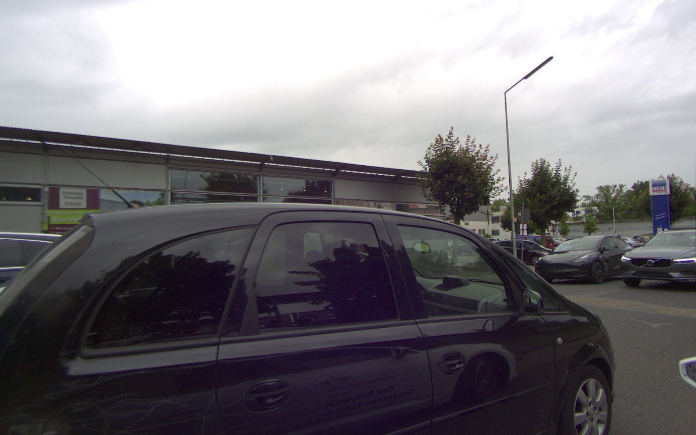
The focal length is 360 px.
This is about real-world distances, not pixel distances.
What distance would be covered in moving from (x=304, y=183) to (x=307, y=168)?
13.6 ft

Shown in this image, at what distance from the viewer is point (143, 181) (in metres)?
13.9

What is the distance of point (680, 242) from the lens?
10112 mm

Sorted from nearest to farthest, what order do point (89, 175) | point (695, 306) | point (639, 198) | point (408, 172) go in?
1. point (695, 306)
2. point (89, 175)
3. point (408, 172)
4. point (639, 198)

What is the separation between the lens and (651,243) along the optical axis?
10.9 m

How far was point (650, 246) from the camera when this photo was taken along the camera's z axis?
10.1 m

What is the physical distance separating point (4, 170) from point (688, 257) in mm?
20787

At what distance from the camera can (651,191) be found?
2958 centimetres

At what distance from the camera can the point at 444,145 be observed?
686 inches

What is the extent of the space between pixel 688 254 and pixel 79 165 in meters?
19.3

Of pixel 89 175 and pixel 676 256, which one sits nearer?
pixel 676 256

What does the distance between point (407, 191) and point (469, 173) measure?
4357 millimetres

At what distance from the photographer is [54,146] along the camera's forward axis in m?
12.6

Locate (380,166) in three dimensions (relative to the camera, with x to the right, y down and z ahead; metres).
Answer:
(1.54, -2.64, 18.49)

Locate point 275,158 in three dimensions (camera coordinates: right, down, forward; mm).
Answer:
(-3412, -2665, 16146)

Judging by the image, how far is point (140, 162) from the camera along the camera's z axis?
545 inches

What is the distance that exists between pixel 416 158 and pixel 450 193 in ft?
7.55

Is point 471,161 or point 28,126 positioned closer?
point 28,126

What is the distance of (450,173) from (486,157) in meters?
2.50

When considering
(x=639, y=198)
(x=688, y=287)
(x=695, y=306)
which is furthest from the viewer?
(x=639, y=198)

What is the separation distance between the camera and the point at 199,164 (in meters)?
14.8

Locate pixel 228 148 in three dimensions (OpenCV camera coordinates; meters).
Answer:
(-4.86, -2.75, 14.19)

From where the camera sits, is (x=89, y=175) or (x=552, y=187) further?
(x=552, y=187)
